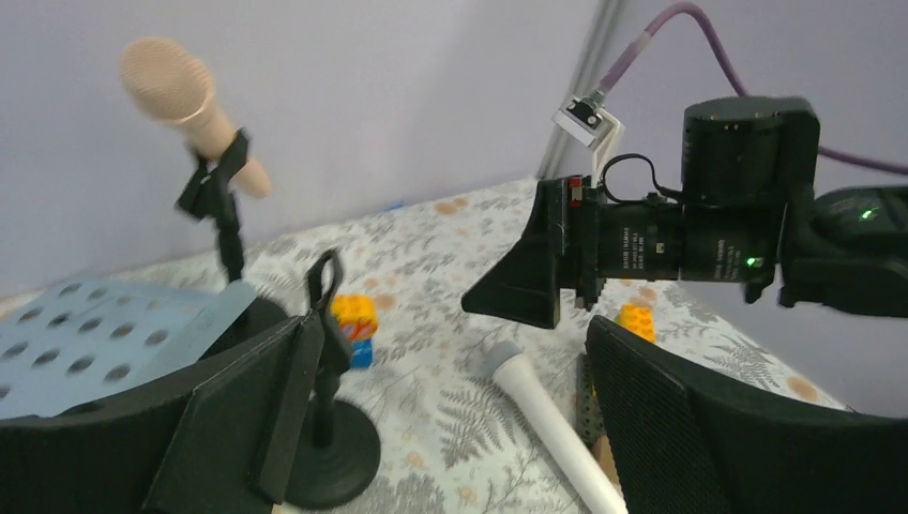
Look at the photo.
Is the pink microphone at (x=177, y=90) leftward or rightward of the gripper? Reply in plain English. left
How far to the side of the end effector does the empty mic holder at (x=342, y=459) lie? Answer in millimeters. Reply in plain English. I'd say 102 millimeters to the left.
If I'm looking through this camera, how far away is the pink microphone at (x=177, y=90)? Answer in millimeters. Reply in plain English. I'd estimate 286 millimeters.
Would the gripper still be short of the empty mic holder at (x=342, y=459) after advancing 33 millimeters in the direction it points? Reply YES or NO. YES.
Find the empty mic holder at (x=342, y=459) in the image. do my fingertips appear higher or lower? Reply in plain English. The fingertips are higher in the image.
